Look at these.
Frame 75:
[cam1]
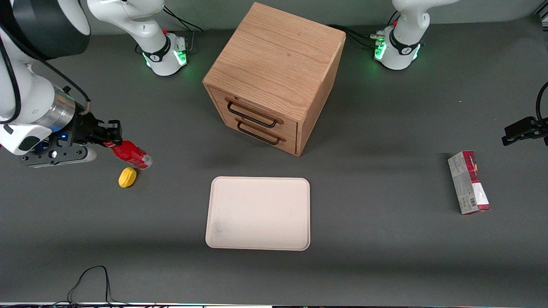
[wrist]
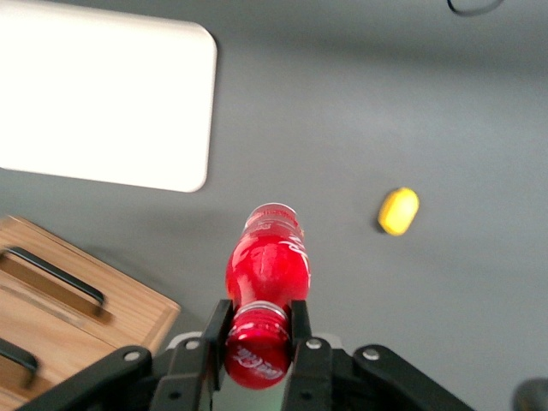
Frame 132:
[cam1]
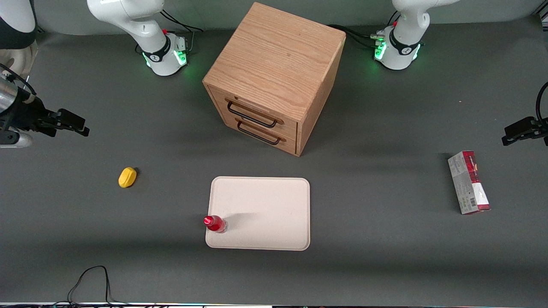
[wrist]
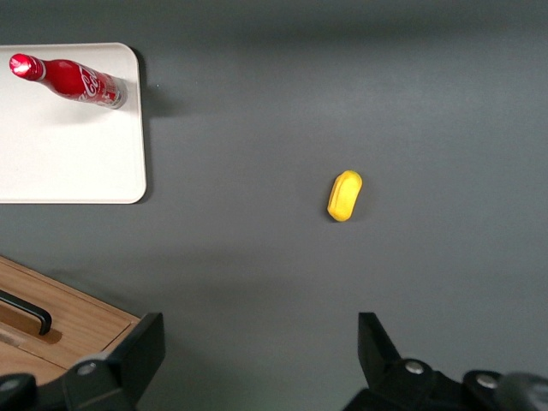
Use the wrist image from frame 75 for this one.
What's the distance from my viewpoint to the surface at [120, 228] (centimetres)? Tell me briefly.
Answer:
Looks like 59.8 centimetres.
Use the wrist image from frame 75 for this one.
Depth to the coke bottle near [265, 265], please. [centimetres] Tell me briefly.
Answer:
Maybe 17.7 centimetres.
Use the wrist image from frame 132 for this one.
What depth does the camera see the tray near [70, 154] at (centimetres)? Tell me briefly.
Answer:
It's about 57.8 centimetres away.
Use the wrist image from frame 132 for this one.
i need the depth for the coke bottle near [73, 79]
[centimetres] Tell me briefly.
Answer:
43.9 centimetres from the camera.
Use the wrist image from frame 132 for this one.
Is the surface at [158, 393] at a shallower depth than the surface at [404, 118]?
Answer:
no
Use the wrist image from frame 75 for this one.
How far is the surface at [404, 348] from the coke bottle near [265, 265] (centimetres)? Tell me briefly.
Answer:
I get 60.6 centimetres.
